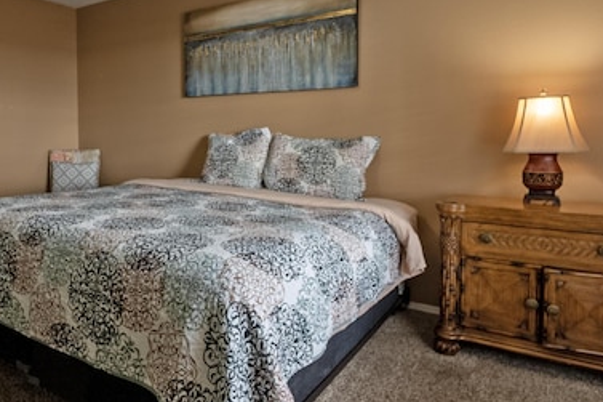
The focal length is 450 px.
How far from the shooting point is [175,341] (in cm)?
135

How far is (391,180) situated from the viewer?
3109mm

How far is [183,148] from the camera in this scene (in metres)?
3.91

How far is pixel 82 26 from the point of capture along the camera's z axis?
14.2 ft

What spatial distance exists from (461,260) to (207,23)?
8.68 feet

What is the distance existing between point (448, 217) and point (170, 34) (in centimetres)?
285

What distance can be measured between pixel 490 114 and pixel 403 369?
1.52 metres

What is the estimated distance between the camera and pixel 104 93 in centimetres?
428

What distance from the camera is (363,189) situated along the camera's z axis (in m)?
2.84

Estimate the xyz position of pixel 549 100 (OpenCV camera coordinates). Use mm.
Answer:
(1204, -514, 2411)

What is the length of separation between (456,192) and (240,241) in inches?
68.0

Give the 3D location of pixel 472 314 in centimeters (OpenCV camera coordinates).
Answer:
(83, 55, 249)

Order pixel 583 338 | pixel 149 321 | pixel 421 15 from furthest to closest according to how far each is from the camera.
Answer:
pixel 421 15 → pixel 583 338 → pixel 149 321

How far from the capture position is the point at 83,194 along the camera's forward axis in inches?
101

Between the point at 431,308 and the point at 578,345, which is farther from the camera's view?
the point at 431,308

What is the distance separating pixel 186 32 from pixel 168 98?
0.62 meters

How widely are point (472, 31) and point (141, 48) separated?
2851mm

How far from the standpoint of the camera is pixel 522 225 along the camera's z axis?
233 cm

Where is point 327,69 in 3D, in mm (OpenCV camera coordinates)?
(167, -941, 3184)

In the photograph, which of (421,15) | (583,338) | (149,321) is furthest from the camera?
(421,15)

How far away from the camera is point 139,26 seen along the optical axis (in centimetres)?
398

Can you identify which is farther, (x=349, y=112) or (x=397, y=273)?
(x=349, y=112)
